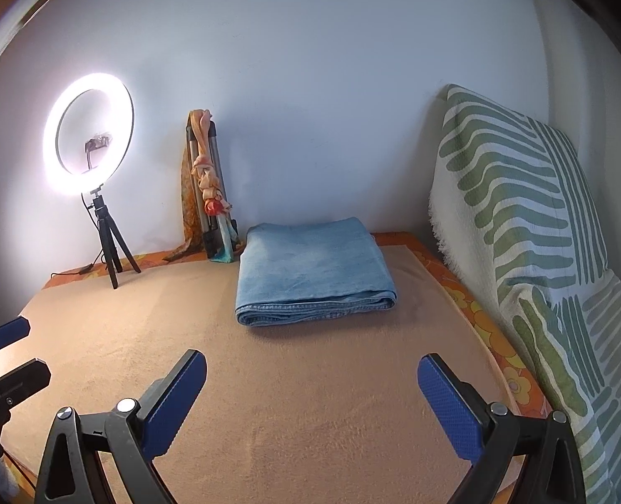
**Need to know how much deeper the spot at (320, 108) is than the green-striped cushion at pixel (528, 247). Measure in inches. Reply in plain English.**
6 in, approximately.

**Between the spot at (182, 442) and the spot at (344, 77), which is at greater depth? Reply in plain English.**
The spot at (344, 77), it's more distant.

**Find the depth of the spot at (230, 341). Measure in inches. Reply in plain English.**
That's 14 in.

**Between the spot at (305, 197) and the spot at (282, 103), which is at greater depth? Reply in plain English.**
The spot at (305, 197).

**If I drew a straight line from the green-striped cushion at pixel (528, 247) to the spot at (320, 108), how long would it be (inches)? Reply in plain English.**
That's roughly 21 in.

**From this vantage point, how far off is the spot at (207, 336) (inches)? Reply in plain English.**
The spot at (207, 336) sits about 14 in away.

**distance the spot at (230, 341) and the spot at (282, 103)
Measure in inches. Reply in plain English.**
19 in or so.

